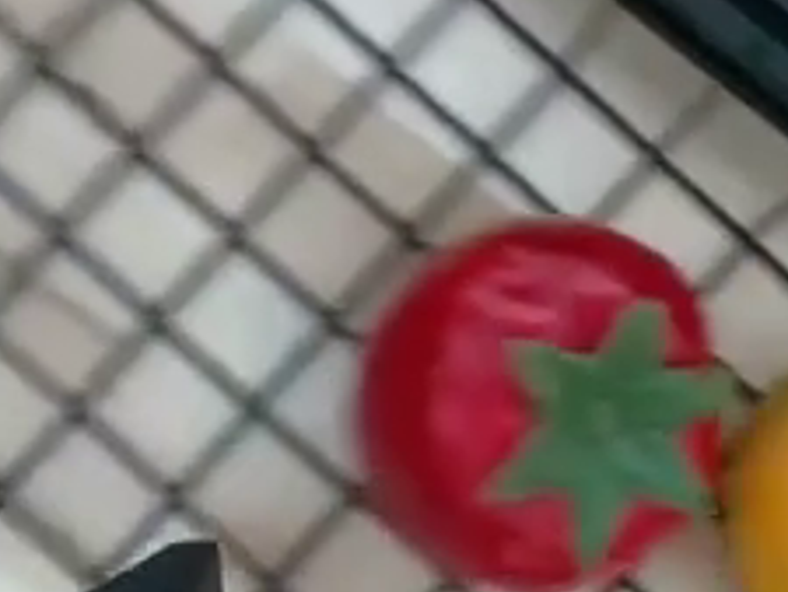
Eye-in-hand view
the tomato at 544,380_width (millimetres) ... 64
